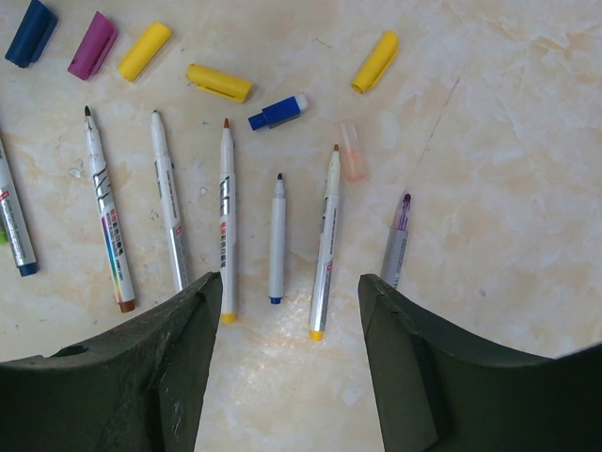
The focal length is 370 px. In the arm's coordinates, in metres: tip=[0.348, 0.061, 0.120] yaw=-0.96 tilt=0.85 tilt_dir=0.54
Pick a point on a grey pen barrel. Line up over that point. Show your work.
Grey pen barrel: pixel (398, 237)
Where the gripper would land: (280, 255)
Gap right in the image ≈ 0.080 m
Gap up in the image ≈ 0.012 m
Image right, in the arm's axes = (cos(yaw), sin(yaw)) = (cos(-0.96), sin(-0.96)) = (0.574, -0.819)
Image up, in the arm's axes = (-sin(yaw), cos(yaw)) = (0.819, 0.574)
Move = gap right × image right + gap up × image up = 0.080 × (0.574, -0.819) + 0.012 × (0.819, 0.574) = (0.056, -0.059) m
New position = tip + move = (0.348, 0.061) + (0.056, -0.059) = (0.404, 0.002) m
Distance to move = √(0.056² + (-0.059)²) = 0.081 m
Lined up before moving (within 0.02 m)? 0.081 ≥ 0.02, so no
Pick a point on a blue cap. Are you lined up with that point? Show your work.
Blue cap: pixel (39, 23)
Where the gripper would land: (280, 255)
Gap right in the image ≈ -0.151 m
Gap up in the image ≈ 0.144 m
Image right, in the arm's axes = (cos(yaw), sin(yaw)) = (cos(-0.96), sin(-0.96)) = (0.574, -0.819)
Image up, in the arm's axes = (-sin(yaw), cos(yaw)) = (0.819, 0.574)
Move = gap right × image right + gap up × image up = -0.151 × (0.574, -0.819) + 0.144 × (0.819, 0.574) = (0.031, 0.206) m
New position = tip + move = (0.348, 0.061) + (0.031, 0.206) = (0.379, 0.267) m
Distance to move = √(0.031² + 0.206²) = 0.208 m
Lined up (within 0.02 m)? 0.208 ≥ 0.02, so no
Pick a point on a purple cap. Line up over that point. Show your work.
Purple cap: pixel (101, 35)
Where the gripper would land: (280, 255)
Gap right in the image ≈ -0.115 m
Gap up in the image ≈ 0.138 m
Image right, in the arm's axes = (cos(yaw), sin(yaw)) = (cos(-0.96), sin(-0.96)) = (0.574, -0.819)
Image up, in the arm's axes = (-sin(yaw), cos(yaw)) = (0.819, 0.574)
Move = gap right × image right + gap up × image up = -0.115 × (0.574, -0.819) + 0.138 × (0.819, 0.574) = (0.047, 0.173) m
New position = tip + move = (0.348, 0.061) + (0.047, 0.173) = (0.395, 0.234) m
Distance to move = √(0.047² + 0.173²) = 0.179 m
Lined up before moving (within 0.02 m)? 0.179 ≥ 0.02, so no
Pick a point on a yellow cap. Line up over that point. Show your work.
Yellow cap: pixel (383, 54)
Where the gripper would land: (280, 255)
Gap right in the image ≈ 0.066 m
Gap up in the image ≈ 0.134 m
Image right, in the arm's axes = (cos(yaw), sin(yaw)) = (cos(-0.96), sin(-0.96)) = (0.574, -0.819)
Image up, in the arm's axes = (-sin(yaw), cos(yaw)) = (0.819, 0.574)
Move = gap right × image right + gap up × image up = 0.066 × (0.574, -0.819) + 0.134 × (0.819, 0.574) = (0.148, 0.023) m
New position = tip + move = (0.348, 0.061) + (0.148, 0.023) = (0.496, 0.084) m
Distance to move = √(0.148² + 0.023²) = 0.150 m
Lined up before moving (within 0.02 m)? 0.150 ≥ 0.02, so no
